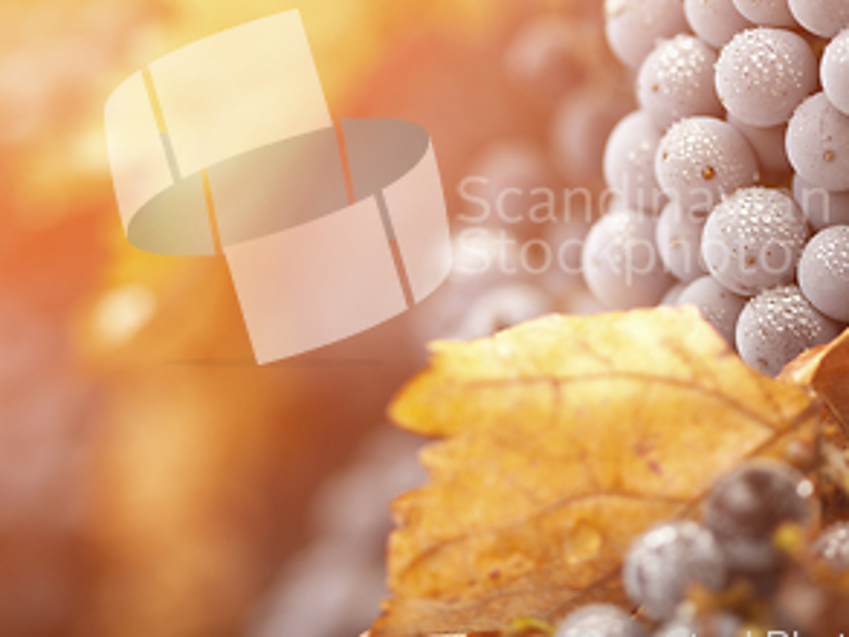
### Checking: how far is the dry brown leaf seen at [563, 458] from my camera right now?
Roughly 0.145 metres

